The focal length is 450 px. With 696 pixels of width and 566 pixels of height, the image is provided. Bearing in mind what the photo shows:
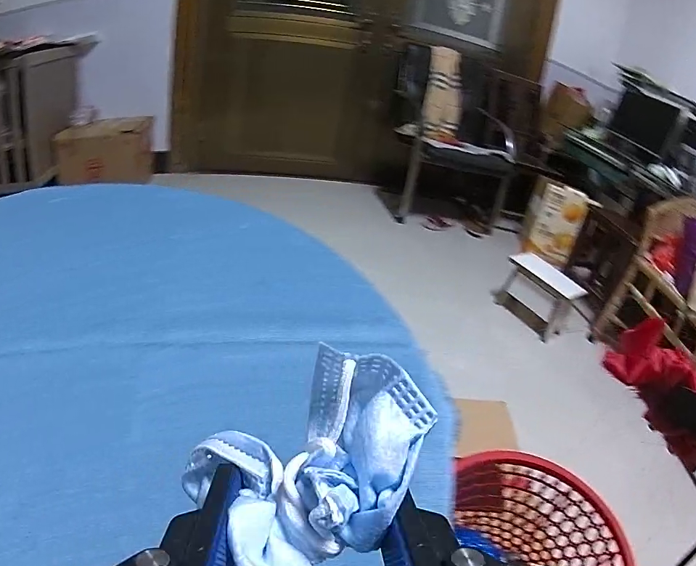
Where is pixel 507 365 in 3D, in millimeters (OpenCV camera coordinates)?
(559, 269, 1461)

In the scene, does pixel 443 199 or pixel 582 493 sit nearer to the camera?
pixel 582 493

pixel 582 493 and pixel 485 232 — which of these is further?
pixel 485 232

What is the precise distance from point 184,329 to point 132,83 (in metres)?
2.396

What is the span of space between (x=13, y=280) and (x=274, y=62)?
2.318 meters

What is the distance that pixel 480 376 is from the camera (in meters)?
1.389

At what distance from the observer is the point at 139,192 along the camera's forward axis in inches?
25.30

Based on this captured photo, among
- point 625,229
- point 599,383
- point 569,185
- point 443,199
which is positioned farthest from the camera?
point 443,199

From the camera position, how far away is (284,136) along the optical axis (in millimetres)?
2606

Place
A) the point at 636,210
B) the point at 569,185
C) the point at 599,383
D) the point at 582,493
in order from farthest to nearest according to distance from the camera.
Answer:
1. the point at 569,185
2. the point at 636,210
3. the point at 599,383
4. the point at 582,493

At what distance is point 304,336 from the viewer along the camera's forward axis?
40.0cm

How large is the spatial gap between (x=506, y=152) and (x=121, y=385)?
236.0 centimetres

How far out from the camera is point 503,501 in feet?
1.290

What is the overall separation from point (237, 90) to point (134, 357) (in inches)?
95.03

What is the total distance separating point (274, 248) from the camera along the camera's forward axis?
53.7 centimetres

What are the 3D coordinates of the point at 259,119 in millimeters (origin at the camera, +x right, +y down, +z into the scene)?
(-500, -993, 2513)

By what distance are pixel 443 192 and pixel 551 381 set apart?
170.9 centimetres

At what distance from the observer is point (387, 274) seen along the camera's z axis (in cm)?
184.6

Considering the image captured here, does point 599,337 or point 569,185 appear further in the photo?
point 569,185

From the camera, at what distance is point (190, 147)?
246.9cm

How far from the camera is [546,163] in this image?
2610 mm

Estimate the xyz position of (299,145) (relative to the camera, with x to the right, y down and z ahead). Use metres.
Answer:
(-0.281, -0.854, 2.655)

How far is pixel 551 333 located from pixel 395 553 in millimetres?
1773
